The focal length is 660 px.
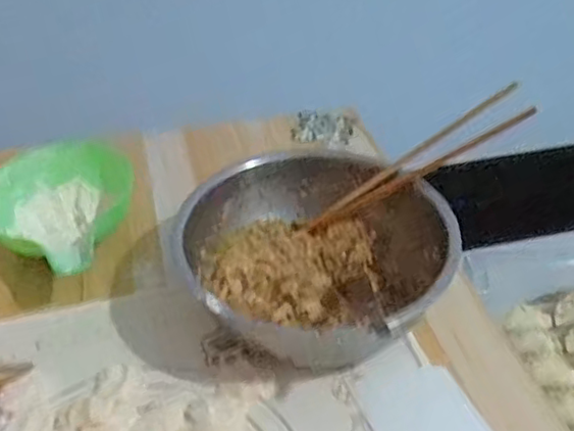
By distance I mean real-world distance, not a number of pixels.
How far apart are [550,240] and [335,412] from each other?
100.1 centimetres

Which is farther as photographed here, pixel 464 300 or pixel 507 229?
pixel 507 229

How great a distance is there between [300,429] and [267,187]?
0.784 feet

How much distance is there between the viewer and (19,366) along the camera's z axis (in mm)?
526

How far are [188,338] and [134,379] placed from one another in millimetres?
60

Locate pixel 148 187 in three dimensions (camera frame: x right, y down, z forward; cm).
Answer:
(-15.4, -3.1, 73.2)

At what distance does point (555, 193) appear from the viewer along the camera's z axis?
130.1 cm

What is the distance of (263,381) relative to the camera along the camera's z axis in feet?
1.67

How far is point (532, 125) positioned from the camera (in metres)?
1.29

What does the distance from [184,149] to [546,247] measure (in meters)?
0.88

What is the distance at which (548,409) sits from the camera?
1.630 feet

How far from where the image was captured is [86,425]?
1.557 feet

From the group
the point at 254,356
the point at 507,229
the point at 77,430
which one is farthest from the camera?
the point at 507,229

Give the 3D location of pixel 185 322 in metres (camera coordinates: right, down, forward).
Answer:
(-0.087, 0.091, 0.565)

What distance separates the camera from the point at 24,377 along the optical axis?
1.694 ft

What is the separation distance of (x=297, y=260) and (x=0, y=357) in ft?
0.84

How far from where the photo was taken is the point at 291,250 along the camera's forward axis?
589 mm

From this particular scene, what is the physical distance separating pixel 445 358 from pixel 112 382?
262 millimetres

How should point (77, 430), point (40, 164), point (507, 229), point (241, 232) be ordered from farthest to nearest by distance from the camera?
point (507, 229) > point (40, 164) > point (241, 232) > point (77, 430)

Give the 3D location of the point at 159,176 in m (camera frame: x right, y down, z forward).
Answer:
(-0.145, -0.045, 0.748)

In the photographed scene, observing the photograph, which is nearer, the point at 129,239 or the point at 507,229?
the point at 129,239

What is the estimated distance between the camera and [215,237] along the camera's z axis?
1.961 feet

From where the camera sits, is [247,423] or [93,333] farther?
[93,333]
